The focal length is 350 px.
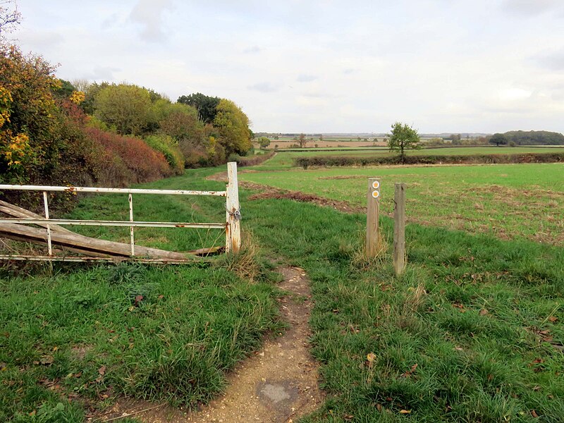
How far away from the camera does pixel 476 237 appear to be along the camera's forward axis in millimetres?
7691

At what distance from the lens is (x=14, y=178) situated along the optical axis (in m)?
9.12

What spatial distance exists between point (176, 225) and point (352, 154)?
63.2 meters

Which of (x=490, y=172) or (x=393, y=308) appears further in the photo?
(x=490, y=172)

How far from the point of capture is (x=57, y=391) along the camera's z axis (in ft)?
9.47

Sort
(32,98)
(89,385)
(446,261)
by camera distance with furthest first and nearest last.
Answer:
(32,98) > (446,261) > (89,385)

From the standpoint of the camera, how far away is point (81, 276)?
4.91 m

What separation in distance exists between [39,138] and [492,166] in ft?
173

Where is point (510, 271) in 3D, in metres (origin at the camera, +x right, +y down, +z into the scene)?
(3.71, 0.97, 5.68)

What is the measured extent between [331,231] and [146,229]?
467 centimetres

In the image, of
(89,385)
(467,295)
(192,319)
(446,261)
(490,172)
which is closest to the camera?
(89,385)

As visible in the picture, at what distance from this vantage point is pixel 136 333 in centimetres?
365

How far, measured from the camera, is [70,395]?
2871 mm

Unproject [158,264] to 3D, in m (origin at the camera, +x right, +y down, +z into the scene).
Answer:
(-1.90, 0.81, 5.37)

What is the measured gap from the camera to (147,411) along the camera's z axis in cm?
281

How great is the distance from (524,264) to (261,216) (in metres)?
6.93

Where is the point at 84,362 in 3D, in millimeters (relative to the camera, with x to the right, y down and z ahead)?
(-1819, 1390, 3223)

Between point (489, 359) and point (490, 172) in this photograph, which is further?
point (490, 172)

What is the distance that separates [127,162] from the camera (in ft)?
80.0

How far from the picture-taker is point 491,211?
41.3 ft

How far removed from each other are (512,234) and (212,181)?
21.5 m

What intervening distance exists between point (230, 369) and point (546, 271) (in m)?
4.94

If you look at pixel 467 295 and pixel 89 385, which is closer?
pixel 89 385
